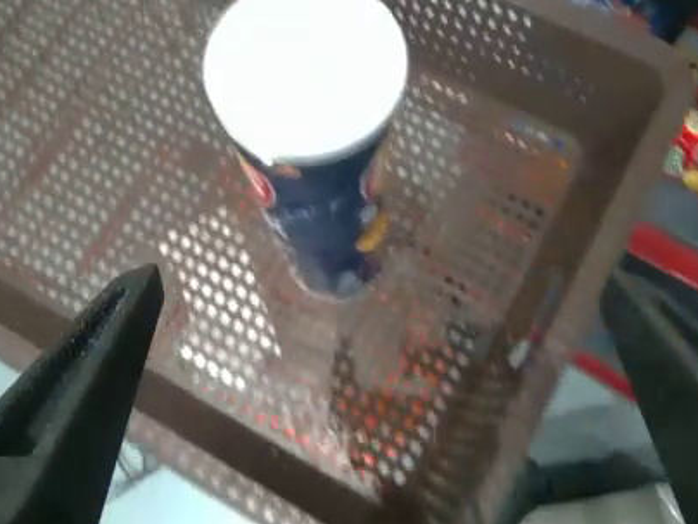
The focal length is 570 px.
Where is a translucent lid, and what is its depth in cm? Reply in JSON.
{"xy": [304, 63], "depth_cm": 20.3}
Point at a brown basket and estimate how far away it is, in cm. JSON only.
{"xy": [9, 158], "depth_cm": 42.0}
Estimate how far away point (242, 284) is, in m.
0.40
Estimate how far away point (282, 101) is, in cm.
20.0
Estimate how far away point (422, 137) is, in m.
0.42
